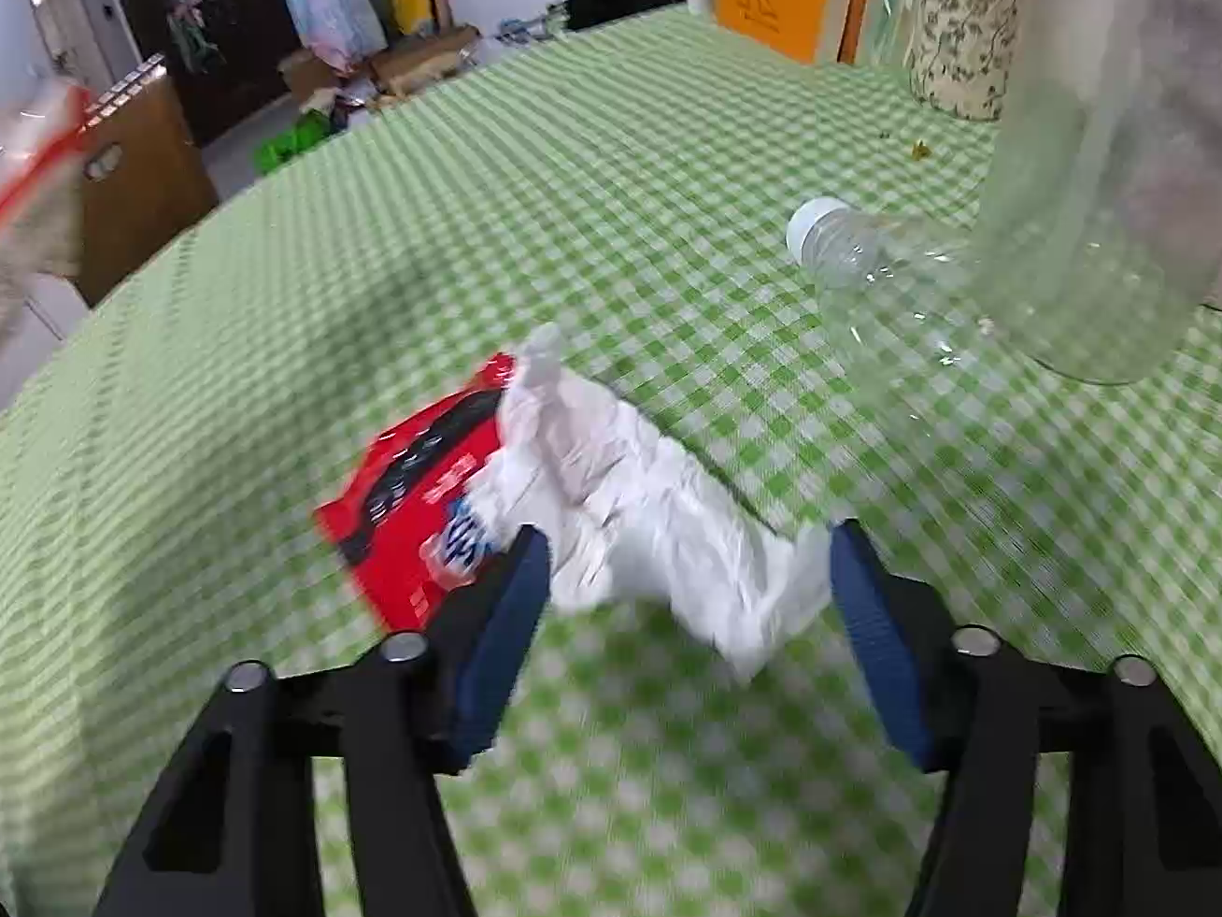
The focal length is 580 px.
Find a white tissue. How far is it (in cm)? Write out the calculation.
Pixel: (630, 513)
Endpoints: (572, 611), (690, 453)
Apparent span = sqrt((690 - 572)^2 + (611 - 453)^2) = 197 px
True span ≈ 5.6 cm
Depth = focal length * true span / apparent span = 580 * 5.6 / 197 = 16.5 cm
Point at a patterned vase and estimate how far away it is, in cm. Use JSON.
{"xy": [962, 40], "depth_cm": 27.6}
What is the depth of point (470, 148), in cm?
33.8
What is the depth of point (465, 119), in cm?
37.3
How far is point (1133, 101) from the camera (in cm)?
11.7
